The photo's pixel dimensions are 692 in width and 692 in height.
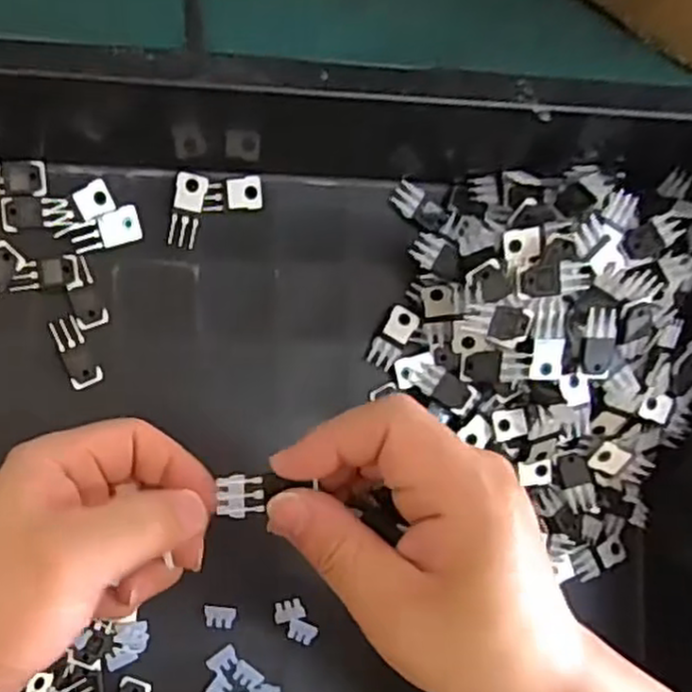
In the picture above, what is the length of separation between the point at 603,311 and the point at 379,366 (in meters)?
0.108

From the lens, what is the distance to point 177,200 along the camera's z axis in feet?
1.244

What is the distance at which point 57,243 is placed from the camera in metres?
0.353

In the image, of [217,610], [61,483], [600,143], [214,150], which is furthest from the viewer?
[600,143]

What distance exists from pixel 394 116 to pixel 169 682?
12.40 inches

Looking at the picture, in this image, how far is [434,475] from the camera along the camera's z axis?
0.768 ft

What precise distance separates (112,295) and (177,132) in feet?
0.283

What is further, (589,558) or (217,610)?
(589,558)

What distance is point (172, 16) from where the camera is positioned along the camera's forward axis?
1.328 feet

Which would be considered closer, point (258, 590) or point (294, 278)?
point (258, 590)

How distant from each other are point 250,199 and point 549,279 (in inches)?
6.02

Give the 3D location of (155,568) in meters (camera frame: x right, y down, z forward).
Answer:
(-0.073, 0.084, 0.255)

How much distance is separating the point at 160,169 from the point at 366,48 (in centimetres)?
13.1

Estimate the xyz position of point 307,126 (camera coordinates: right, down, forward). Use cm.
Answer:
(-2.7, -10.5, 41.1)

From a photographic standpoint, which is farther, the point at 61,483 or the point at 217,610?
the point at 217,610

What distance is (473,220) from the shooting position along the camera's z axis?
43.0 cm

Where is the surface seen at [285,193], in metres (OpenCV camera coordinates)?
(-0.037, -0.074, 0.407)

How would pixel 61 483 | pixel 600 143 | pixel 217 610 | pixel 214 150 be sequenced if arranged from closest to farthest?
pixel 61 483
pixel 217 610
pixel 214 150
pixel 600 143

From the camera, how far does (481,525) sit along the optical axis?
0.230 metres

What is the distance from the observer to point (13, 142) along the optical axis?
35.1 centimetres

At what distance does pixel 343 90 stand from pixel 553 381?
17.4 centimetres

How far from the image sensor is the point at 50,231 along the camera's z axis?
35.3 centimetres

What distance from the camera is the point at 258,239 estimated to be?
1.301 ft
